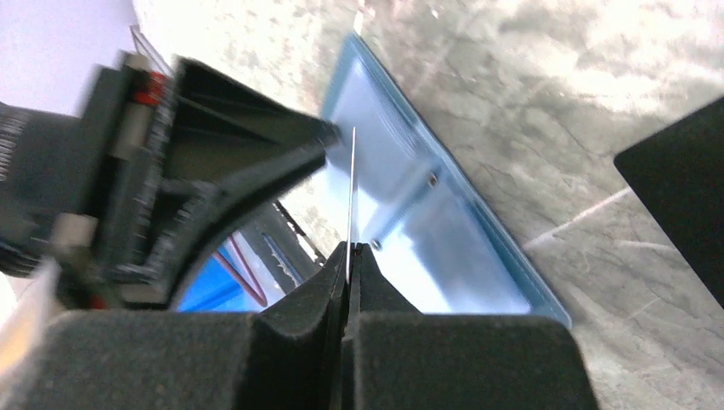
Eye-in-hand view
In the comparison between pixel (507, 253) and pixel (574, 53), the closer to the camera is pixel (574, 53).
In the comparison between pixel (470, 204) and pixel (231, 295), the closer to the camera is pixel (470, 204).
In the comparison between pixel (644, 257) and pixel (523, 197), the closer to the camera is pixel (644, 257).
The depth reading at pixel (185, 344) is 31 mm.
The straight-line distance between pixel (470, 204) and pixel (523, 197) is 24 mm.
